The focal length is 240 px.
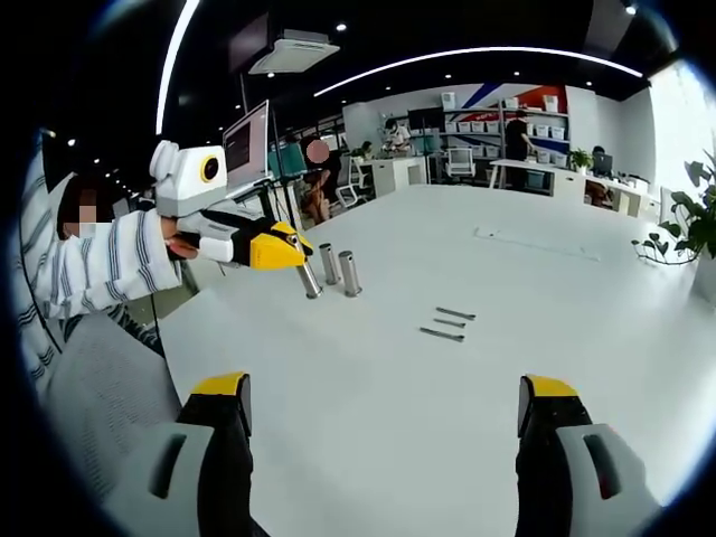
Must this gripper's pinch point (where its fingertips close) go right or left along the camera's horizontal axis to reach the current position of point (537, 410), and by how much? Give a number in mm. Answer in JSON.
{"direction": "right", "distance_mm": 42}

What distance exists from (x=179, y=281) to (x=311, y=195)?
2.146 meters

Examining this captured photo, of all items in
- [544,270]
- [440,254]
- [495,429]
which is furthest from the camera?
[440,254]

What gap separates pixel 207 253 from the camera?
16.9 centimetres

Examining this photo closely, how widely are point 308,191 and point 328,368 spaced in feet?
7.345

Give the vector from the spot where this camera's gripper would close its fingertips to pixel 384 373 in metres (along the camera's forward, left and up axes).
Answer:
(0.094, -0.007, -0.036)

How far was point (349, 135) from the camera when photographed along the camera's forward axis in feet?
17.428

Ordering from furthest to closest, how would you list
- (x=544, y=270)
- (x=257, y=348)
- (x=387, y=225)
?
(x=387, y=225) > (x=544, y=270) > (x=257, y=348)

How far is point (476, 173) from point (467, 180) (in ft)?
1.699

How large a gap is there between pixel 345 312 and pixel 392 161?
3314 millimetres

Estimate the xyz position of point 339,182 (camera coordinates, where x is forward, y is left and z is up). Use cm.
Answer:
(253.6, 38.2, 103.3)

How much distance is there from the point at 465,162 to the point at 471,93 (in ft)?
7.067

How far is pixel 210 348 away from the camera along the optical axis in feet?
0.882

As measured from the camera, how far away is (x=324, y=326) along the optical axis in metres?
0.293

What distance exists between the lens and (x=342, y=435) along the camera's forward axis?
0.163 metres

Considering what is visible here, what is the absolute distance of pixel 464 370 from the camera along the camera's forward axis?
20.4 cm

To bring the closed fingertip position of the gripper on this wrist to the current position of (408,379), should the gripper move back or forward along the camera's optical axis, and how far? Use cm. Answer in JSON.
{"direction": "forward", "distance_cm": 8.2}

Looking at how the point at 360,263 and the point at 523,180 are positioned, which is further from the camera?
the point at 523,180

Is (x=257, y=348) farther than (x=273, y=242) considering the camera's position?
Yes

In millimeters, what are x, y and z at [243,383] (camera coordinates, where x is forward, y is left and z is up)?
(63, 42, -36)

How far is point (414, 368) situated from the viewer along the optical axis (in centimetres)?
21.8

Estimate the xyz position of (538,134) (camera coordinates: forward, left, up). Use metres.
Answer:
(3.284, -3.336, 2.807)

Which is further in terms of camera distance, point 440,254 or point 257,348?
point 440,254

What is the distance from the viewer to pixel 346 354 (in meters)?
0.247

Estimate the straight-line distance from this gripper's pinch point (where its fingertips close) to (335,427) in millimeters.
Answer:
91

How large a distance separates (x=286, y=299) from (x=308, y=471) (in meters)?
0.267

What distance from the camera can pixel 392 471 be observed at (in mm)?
131
